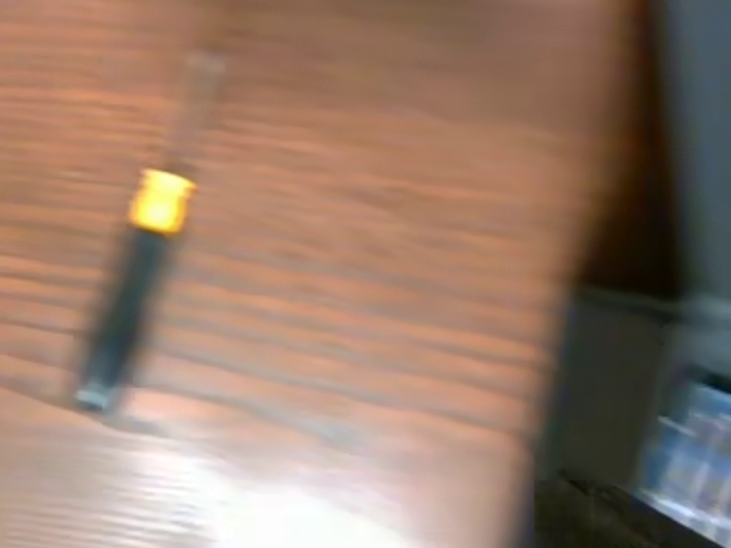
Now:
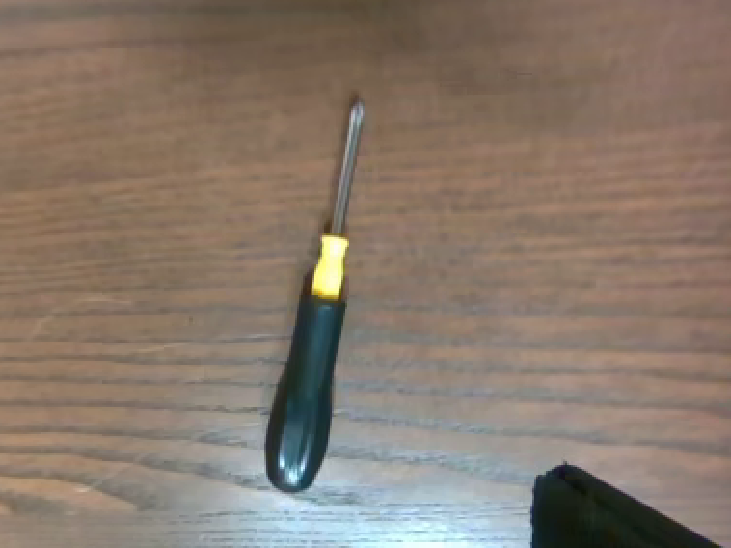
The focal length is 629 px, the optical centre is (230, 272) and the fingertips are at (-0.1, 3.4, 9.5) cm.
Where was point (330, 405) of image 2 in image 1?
[142, 336]
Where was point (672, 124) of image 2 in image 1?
[488, 122]
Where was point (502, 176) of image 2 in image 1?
[332, 143]
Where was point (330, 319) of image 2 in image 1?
[158, 253]
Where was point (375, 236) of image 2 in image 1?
[206, 180]
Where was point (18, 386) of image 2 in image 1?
out of view
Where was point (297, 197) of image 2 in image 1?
[141, 131]
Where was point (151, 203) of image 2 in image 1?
[0, 114]
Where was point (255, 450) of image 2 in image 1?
[66, 371]
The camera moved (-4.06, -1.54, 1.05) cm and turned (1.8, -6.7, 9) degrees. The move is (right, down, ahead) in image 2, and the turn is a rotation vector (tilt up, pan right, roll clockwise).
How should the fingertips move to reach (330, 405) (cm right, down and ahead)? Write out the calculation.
In image 1: (142, 336)
Lens distortion: small
With the camera's turn undone = (142, 336) rotated by (-1.8, 6.7, -9) degrees = (228, 363)
Disparity in x = 228 - 330 = -102 px
Pixels from centre = 228 - 230 = -2 px
Depth = (focal length * move right - pixels from centre * move ahead) / disparity = (629 * (-4.06) - (-2) * 1.05) / (-102) = (-2553.74 - (-2.1)) / (-102) = -2551.64 / (-102) = 25.0 cm
Right of the camera = (x - centre x) * depth / focal length = (330 - 230) * 25.0 / 629 = 4.0 cm
Down from the camera = (y - centre y) * depth / focal length = (405 - 272) * 25.0 / 629 = 5.3 cm
From the fingertips = (right, down, depth) - fingertips = (4.0, 5.3, 25.0) - (-0.1, 3.4, 9.5) = (4.1, 1.9, 15.5) cm
Between the fingers? no
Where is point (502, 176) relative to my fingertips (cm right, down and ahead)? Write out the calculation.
In image 1: (332, 143)
Lens distortion: small
With the camera's turn undone = (332, 143) rotated by (-1.8, 6.7, -9) degrees = (388, 140)
Disparity in x = 388 - 502 = -114 px
Pixels from centre = 388 - 230 = 158 px
Depth = (focal length * move right - pixels from centre * move ahead) / disparity = (629 * (-4.06) - 158 * 1.05) / (-114) = (-2553.74 - 165.9) / (-114) = -2719.64 / (-114) = 23.9 cm
Right of the camera = (x - centre x) * depth / focal length = (502 - 230) * 23.9 / 629 = 10.3 cm
Down from the camera = (y - centre y) * depth / focal length = (176 - 272) * 23.9 / 629 = -3.6 cm
From the fingertips = (right, down, depth) - fingertips = (10.3, -3.6, 23.9) - (-0.1, 3.4, 9.5) = (10.4, -7.0, 14.4) cm
Between the fingers? no
